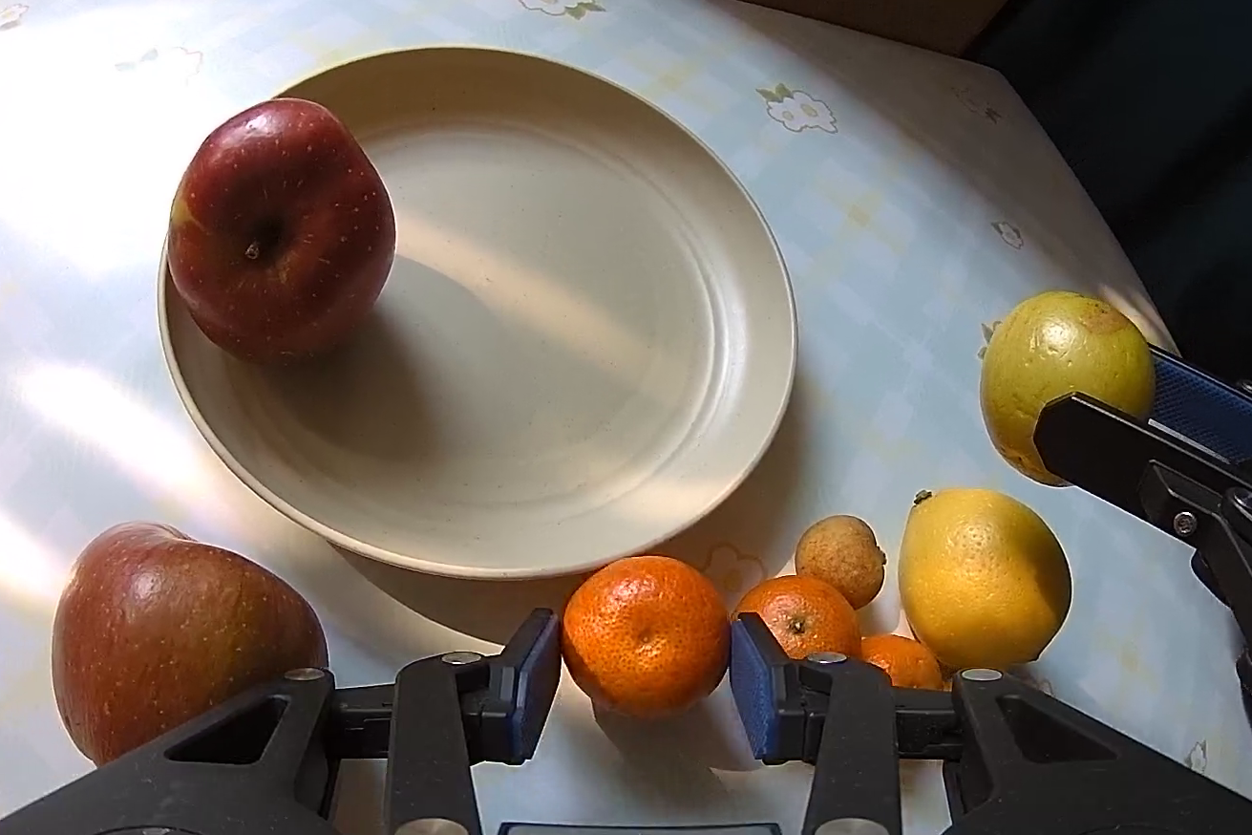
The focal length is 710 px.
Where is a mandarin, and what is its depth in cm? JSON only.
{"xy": [646, 634], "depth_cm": 13.8}
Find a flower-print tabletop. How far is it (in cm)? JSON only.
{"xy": [881, 194], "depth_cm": 31.9}
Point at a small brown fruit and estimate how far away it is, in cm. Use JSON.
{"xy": [838, 561], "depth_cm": 19.9}
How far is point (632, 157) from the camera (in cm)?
24.8
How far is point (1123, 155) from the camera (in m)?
0.443
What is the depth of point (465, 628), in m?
0.177
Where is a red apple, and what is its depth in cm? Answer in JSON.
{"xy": [279, 231], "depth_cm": 14.3}
